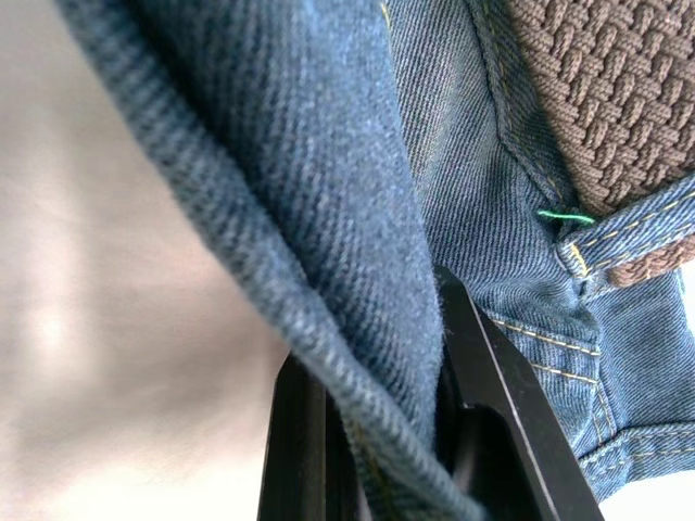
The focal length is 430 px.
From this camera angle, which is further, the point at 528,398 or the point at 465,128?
the point at 465,128

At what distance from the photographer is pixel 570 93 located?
0.263 ft

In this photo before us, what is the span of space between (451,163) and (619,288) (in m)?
0.057

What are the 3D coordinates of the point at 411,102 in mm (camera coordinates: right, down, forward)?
(14, -30, 84)

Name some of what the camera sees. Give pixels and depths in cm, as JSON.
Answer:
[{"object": "belt", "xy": [609, 98], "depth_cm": 7.8}]

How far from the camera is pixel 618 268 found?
94 mm

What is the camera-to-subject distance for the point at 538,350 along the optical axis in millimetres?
98

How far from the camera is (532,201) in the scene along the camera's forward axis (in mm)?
94

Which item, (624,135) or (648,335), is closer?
(624,135)

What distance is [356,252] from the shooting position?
53 millimetres

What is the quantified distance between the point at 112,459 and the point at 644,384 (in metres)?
0.139

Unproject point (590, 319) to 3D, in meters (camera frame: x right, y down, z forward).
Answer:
(0.063, 0.018, 0.104)

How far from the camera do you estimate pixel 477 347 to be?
0.064m

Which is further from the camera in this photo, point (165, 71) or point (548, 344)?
point (548, 344)

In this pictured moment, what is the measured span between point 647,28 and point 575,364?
0.239 ft

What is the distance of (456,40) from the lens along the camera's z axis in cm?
8.5

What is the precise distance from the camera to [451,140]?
0.304ft

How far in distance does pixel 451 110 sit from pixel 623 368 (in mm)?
89
